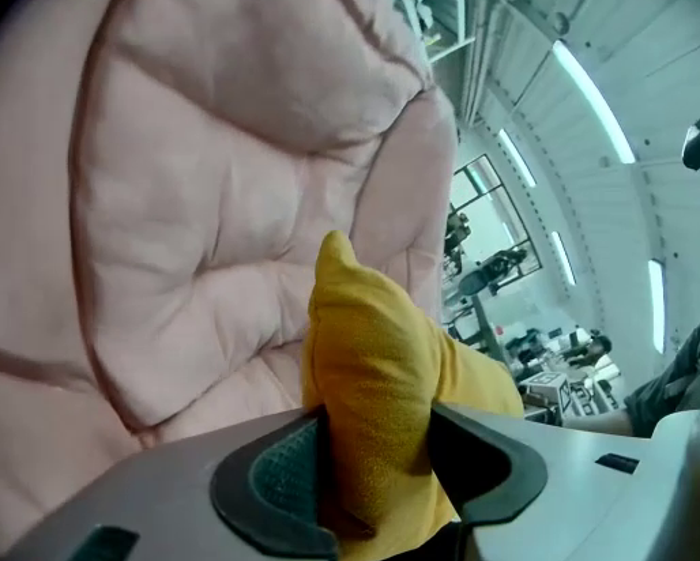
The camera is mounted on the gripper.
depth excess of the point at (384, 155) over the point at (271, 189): 10 cm.
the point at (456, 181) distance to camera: 428 cm.
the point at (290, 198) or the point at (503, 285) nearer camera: The point at (290, 198).
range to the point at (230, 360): 20 cm.
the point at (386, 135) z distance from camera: 27 cm.
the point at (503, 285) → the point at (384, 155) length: 545 cm.
